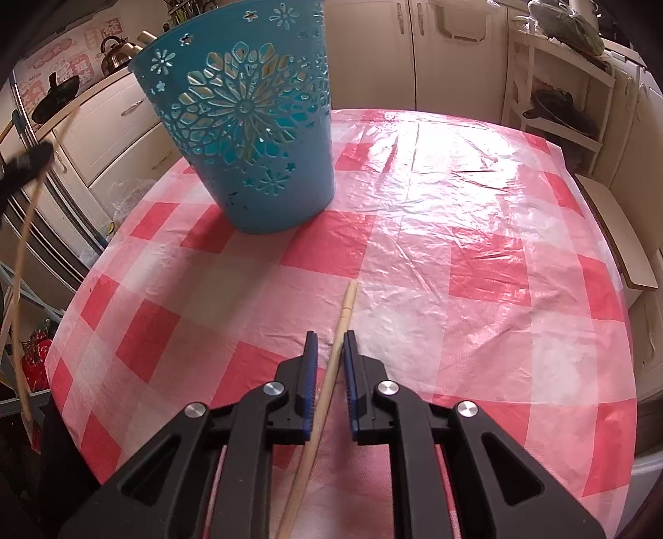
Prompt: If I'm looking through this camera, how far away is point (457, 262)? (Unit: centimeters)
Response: I'd say 14.6 cm.

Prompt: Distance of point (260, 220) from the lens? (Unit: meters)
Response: It's about 0.177 m away.

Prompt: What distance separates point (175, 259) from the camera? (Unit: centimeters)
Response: Depth: 19.3 cm.

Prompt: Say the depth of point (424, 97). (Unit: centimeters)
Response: Maybe 78.7 cm.

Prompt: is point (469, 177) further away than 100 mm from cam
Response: Yep

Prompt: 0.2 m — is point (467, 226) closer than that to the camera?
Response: Yep

